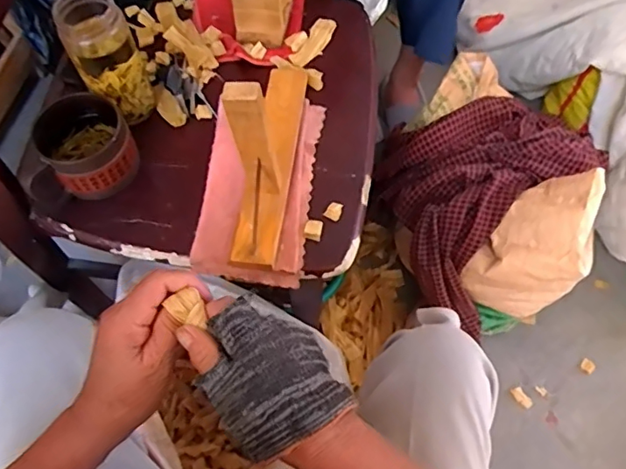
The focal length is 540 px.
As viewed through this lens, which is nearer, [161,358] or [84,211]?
[161,358]

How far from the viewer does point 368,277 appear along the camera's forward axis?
1.028 meters

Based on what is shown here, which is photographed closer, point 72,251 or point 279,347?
point 279,347

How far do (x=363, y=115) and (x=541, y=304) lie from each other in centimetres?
51.4

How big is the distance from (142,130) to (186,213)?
0.443ft

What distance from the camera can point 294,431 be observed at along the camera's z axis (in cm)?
33.5

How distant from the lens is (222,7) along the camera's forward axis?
761mm

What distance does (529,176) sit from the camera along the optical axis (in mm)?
859

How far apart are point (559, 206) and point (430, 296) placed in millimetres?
242

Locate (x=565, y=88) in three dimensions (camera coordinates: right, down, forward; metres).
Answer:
(0.516, -0.299, 1.106)

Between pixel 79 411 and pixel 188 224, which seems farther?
pixel 188 224

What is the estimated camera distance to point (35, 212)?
61.7 centimetres

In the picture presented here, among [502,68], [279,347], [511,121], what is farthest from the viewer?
[502,68]

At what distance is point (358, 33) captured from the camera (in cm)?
73.8

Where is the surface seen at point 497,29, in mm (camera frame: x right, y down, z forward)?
(410, -456, 1198)

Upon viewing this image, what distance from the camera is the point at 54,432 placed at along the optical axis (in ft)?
1.224

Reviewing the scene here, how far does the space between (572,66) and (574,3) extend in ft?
0.547

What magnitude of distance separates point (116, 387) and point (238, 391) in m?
0.085

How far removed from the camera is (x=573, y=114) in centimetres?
109.9

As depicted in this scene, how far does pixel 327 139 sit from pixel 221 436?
46.5 cm

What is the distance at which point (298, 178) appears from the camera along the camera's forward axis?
622 millimetres

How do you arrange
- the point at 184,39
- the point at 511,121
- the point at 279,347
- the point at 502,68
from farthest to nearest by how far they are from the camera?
the point at 502,68, the point at 511,121, the point at 184,39, the point at 279,347

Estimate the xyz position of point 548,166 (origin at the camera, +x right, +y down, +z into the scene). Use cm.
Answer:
(36.8, -10.6, 84.3)
